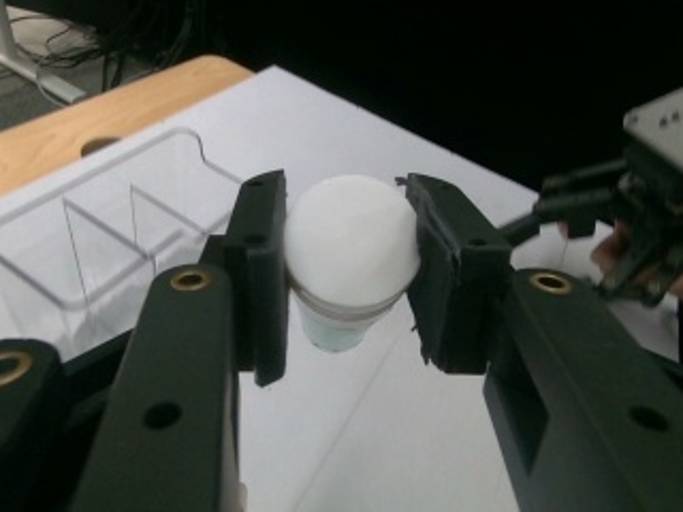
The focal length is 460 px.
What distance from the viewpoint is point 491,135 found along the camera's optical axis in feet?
2.681

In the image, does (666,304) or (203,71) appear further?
(203,71)

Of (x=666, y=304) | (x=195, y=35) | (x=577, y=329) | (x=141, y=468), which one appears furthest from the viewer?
(x=195, y=35)

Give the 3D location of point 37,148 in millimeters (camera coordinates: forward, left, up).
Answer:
(405, 278, 99)

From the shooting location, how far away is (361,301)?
98 mm

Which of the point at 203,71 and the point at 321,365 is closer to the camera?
the point at 321,365

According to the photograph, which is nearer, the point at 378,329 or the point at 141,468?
the point at 141,468

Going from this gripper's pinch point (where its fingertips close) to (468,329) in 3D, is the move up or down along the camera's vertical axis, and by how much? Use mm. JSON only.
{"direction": "down", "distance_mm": 19}

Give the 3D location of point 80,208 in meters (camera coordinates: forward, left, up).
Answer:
(0.220, 0.129, 0.024)

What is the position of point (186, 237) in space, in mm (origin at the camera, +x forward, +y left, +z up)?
(225, 77, 9)

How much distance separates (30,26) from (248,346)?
2.252m

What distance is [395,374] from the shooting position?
0.313m

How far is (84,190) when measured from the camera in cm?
22.5

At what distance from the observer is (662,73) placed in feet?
2.271

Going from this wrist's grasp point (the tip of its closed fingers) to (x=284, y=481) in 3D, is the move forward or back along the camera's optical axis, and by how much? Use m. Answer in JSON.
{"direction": "forward", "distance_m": 0.138}

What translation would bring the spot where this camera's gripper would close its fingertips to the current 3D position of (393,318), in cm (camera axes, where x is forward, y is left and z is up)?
(23.9, -4.0, -5.1)

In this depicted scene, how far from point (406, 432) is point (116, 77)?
5.515 feet

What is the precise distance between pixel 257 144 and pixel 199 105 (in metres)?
0.086

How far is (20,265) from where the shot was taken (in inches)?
8.15

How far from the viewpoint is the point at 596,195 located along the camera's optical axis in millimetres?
335

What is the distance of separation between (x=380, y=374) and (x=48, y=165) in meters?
0.337

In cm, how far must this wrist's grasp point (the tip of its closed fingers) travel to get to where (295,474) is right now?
19.0

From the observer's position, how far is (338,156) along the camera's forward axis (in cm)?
48.4

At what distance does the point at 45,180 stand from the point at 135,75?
135.5 centimetres

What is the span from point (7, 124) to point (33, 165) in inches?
50.20

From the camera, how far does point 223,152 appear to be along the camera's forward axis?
0.437m

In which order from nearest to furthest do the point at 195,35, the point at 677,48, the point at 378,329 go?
the point at 378,329, the point at 677,48, the point at 195,35
